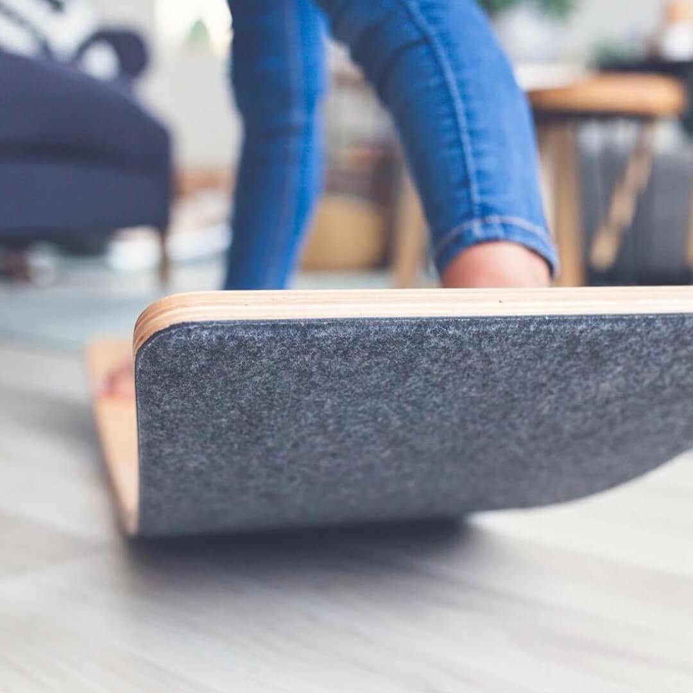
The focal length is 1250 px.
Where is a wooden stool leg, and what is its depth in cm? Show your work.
Location: (566, 204)
Opposite edges: (561, 122), (572, 285)
Size in the image = √((572 - 561)² + (285 - 122)²) = 163 px
Actual size ≈ 29.0 cm
Distance from the camera = focal length × actual size / size in the image = 1250 × 29.0 / 163 = 222.4 cm
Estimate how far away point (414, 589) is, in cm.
90.5
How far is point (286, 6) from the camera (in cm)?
115.1
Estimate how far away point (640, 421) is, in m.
0.858
